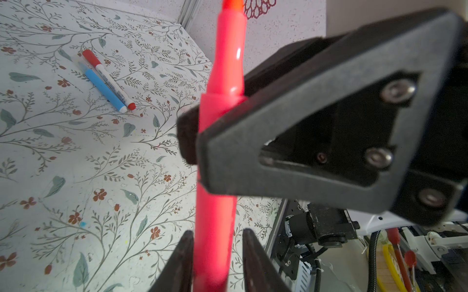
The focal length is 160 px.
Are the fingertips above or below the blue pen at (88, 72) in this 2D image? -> below
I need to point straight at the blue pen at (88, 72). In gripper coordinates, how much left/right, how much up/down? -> 0.246 meters left / 0.063 meters up
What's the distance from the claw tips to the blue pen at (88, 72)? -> 0.376 meters
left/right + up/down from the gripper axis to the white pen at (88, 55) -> 0.258 meters left / 0.090 meters up
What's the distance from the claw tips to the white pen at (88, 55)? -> 0.414 meters
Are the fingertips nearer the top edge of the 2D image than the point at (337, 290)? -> yes
